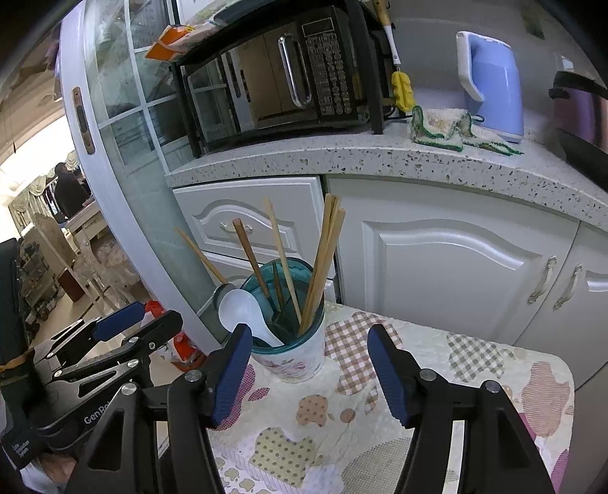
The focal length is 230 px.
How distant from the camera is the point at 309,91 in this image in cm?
34.5

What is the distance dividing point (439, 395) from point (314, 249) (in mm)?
397

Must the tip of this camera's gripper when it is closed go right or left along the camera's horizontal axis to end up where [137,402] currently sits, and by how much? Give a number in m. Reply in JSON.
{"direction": "left", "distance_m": 0.062}

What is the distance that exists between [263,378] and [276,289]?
0.14 m

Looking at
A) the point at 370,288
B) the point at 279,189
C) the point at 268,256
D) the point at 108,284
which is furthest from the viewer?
the point at 108,284

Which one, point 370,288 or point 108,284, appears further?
point 108,284

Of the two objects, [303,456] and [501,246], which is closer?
[303,456]

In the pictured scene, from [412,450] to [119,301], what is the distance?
1.99 metres

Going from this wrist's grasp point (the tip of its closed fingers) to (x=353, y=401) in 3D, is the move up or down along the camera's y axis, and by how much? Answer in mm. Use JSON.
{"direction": "down", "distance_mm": 142}

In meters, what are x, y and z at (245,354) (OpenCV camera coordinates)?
(-0.031, 0.043, 0.110)

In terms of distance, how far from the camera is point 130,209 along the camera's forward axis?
19.08 inches

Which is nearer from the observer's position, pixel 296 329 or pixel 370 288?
pixel 296 329

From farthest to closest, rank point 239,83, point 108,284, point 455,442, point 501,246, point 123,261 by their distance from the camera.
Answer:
point 108,284, point 123,261, point 239,83, point 501,246, point 455,442

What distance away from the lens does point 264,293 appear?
321mm

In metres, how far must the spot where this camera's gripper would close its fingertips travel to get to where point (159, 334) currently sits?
0.10

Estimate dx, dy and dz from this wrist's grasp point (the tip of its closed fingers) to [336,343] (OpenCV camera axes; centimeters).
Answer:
(4.6, 8.0, 22.8)

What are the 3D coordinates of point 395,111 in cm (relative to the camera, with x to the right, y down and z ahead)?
(26.4, -47.0, 54.3)

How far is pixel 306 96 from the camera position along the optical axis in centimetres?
35.1

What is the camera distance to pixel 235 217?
0.50 m

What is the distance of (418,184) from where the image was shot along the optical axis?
11.31 inches

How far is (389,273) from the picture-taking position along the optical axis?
1.394 ft

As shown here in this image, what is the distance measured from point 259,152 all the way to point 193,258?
0.51 meters

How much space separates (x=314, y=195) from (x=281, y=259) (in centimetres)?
13.4

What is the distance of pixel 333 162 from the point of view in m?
0.31

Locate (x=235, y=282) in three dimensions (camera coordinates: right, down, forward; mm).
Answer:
(-214, 38, 683)

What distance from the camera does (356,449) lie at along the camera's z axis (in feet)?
0.74

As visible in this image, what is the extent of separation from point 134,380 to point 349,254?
0.41m
